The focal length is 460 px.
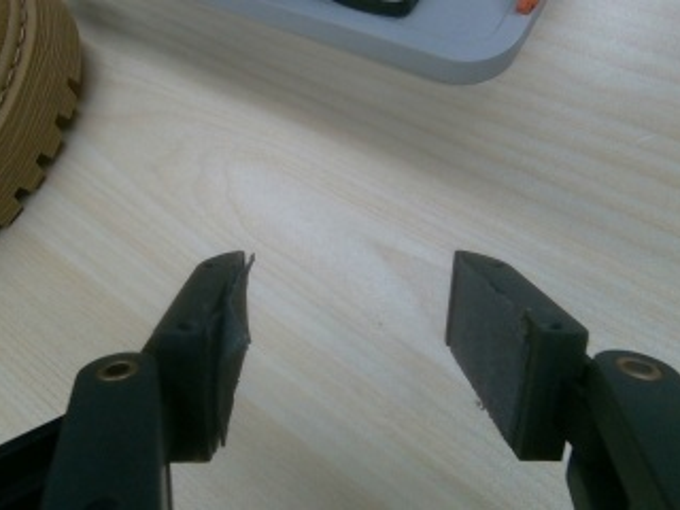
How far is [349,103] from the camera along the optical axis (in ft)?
0.63

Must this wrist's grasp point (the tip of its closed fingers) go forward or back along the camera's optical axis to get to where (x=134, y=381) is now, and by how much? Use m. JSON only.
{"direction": "back", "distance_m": 0.051}

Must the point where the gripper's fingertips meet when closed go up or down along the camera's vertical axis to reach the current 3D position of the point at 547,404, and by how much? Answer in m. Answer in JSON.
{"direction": "down", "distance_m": 0.017}

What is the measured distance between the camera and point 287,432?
14.9 centimetres

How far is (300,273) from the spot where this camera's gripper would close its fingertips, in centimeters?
5.7

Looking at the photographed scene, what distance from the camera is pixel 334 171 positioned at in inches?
7.13

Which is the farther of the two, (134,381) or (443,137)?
(443,137)

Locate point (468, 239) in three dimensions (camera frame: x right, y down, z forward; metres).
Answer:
(0.045, -0.006, 0.166)

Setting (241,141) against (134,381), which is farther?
(241,141)

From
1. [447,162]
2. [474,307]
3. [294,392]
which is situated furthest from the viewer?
[447,162]

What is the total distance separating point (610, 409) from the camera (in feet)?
0.21

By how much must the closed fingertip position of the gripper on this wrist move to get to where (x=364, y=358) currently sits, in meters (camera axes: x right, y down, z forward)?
(0.007, 0.028, 0.042)

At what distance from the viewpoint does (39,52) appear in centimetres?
17.8

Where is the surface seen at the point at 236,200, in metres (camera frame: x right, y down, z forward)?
(-0.041, -0.022, 0.181)

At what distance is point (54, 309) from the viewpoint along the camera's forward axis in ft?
0.56

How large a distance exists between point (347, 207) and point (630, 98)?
0.11 m

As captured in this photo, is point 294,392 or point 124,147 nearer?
point 294,392

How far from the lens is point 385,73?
0.640 ft

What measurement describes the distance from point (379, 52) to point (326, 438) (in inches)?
5.96

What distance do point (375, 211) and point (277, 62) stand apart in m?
0.09

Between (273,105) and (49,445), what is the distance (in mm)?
162

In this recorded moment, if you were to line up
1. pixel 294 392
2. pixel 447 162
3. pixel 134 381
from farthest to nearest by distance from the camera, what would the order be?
pixel 447 162 > pixel 294 392 > pixel 134 381

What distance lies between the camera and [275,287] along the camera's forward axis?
16.7 centimetres

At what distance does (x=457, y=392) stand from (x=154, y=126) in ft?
0.54

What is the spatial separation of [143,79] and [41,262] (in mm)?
95

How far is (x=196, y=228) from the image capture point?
178 mm

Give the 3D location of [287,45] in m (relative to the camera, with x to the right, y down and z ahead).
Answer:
(-0.024, -0.094, 0.206)
